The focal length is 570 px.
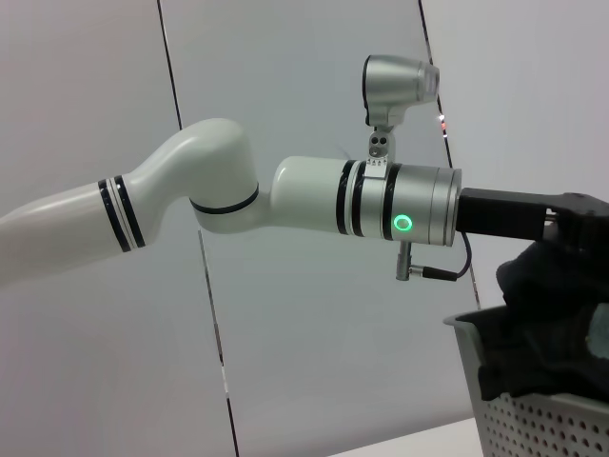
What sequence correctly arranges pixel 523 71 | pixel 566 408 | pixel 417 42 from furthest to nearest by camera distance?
pixel 417 42
pixel 523 71
pixel 566 408

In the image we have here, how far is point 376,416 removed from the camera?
868 mm

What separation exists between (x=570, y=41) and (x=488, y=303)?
1.346 feet

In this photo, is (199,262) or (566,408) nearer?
(566,408)

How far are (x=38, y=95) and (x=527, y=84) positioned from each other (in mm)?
644

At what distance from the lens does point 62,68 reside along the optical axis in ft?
2.596

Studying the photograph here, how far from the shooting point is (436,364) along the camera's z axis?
2.933 feet

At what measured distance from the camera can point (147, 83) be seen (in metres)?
0.820

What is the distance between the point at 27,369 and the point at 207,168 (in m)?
0.530

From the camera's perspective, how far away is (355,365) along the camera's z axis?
34.17 inches

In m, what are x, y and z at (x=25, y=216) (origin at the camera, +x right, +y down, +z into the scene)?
(-0.194, -0.009, 0.395)

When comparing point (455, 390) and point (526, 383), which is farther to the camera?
point (455, 390)

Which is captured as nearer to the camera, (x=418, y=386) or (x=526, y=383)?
(x=526, y=383)

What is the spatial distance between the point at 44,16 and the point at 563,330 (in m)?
0.752

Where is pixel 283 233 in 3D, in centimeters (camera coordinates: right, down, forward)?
(-4.1, 0.6, 85.7)

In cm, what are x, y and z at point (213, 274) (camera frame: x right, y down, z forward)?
(-14.1, 6.5, 83.3)

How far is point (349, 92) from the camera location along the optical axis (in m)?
0.894

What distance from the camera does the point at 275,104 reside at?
2.839 feet

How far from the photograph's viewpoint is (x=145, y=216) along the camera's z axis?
16.04 inches

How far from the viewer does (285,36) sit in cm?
87.1

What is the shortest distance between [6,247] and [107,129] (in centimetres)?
44.4

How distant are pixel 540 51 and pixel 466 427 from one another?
0.507m

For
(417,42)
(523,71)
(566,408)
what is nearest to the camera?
(566,408)
